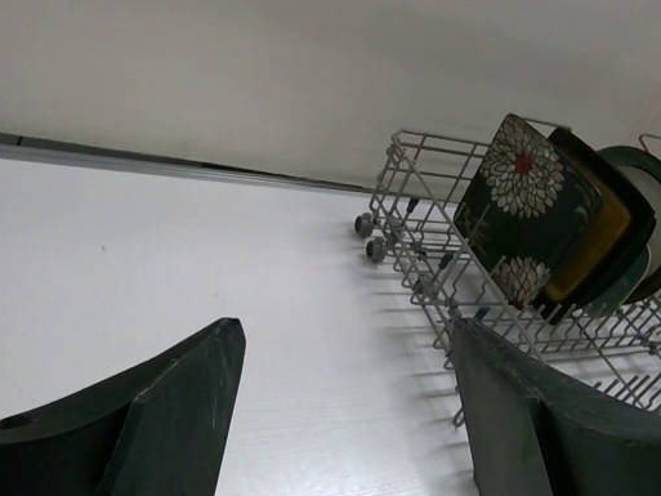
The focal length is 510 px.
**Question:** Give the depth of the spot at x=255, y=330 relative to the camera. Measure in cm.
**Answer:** 54.1 centimeters.

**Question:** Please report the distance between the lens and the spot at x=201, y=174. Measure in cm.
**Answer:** 72.6 centimeters.

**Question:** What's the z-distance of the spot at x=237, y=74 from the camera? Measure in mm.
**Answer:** 683 millimeters.

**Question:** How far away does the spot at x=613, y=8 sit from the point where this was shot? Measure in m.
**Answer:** 0.757 meters.

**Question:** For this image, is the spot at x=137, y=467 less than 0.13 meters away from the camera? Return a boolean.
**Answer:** True

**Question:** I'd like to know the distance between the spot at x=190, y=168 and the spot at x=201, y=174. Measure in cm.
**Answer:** 2.1 centimeters.

